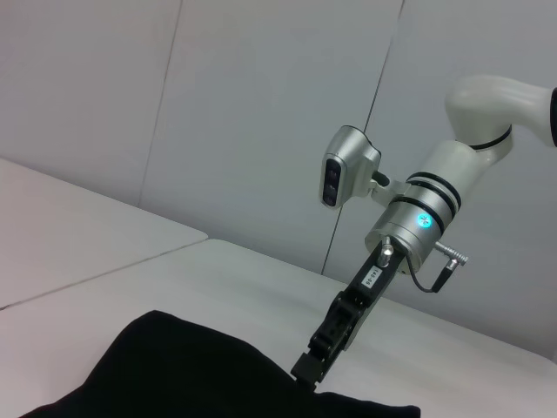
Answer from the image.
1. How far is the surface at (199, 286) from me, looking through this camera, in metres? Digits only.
0.682
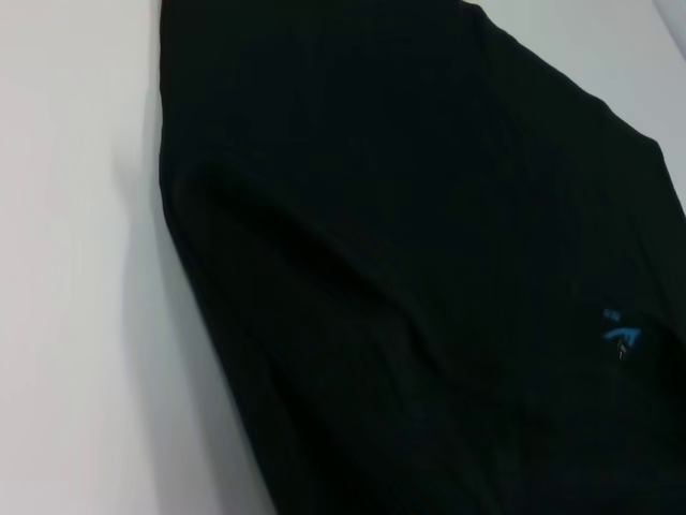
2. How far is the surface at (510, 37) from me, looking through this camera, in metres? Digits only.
0.502
